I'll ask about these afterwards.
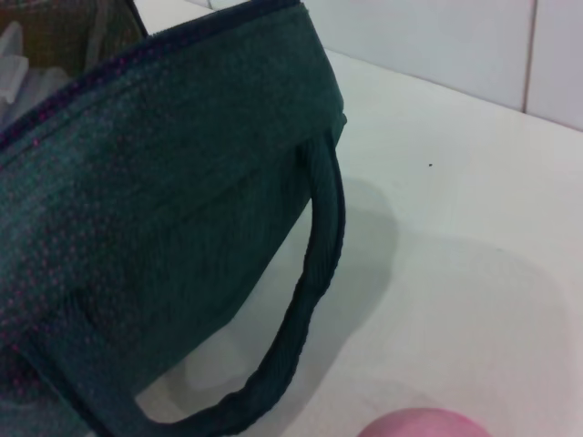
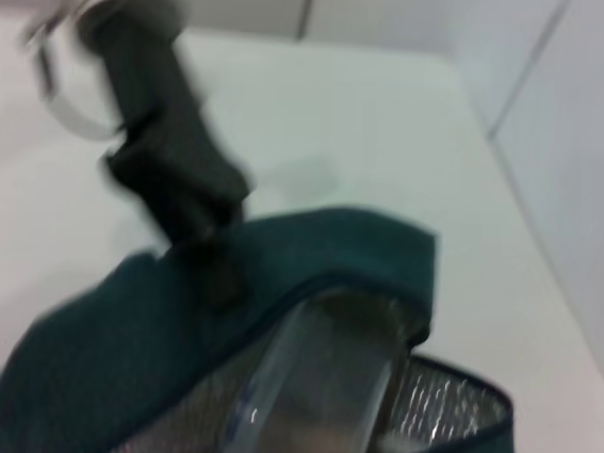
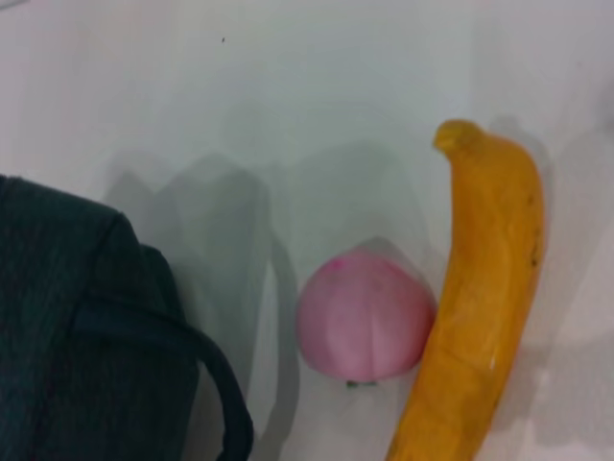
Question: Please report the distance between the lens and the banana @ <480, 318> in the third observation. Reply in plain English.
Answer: The z-distance from the camera to the banana @ <480, 318> in the third observation is 25.0 centimetres.

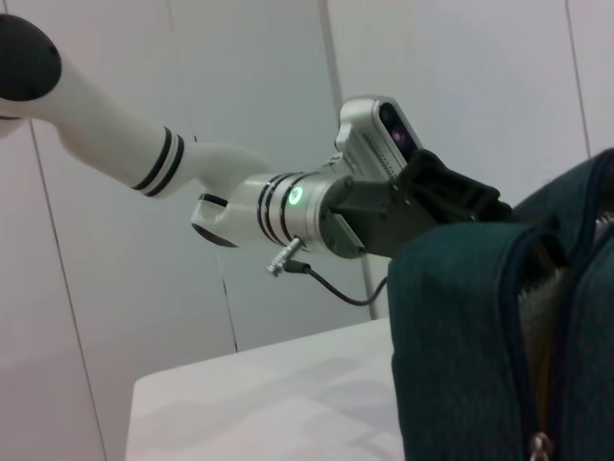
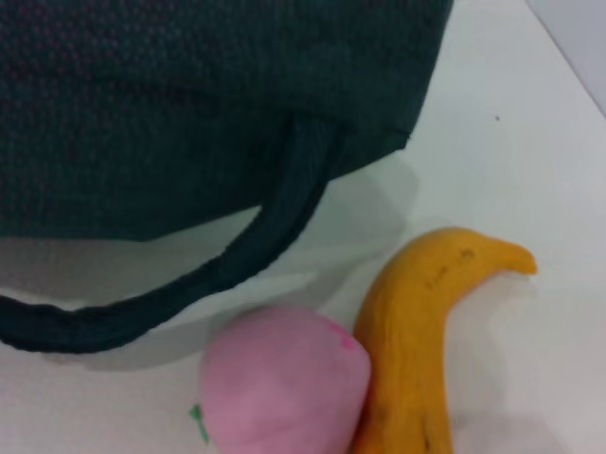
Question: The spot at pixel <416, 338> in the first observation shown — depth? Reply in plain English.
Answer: The estimated depth of the spot at pixel <416, 338> in the first observation shown from the camera is 27.1 centimetres.

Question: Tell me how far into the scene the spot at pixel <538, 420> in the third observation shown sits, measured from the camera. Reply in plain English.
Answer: The depth of the spot at pixel <538, 420> in the third observation shown is 25.6 centimetres.

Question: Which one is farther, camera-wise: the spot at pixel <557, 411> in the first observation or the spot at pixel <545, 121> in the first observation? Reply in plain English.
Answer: Looking at the spot at pixel <557, 411> in the first observation and the spot at pixel <545, 121> in the first observation, the one further back is the spot at pixel <545, 121> in the first observation.

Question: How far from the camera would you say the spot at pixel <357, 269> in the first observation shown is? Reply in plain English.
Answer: The camera depth at the spot at pixel <357, 269> in the first observation shown is 30.9 centimetres.

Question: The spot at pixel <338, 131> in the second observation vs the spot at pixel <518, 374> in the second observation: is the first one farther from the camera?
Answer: yes

